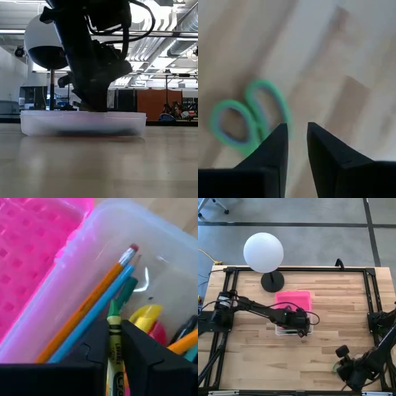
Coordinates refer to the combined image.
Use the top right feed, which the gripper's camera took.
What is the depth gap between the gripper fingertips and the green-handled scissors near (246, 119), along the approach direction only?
Around 5.4 cm
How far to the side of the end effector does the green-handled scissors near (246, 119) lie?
4.0 cm left
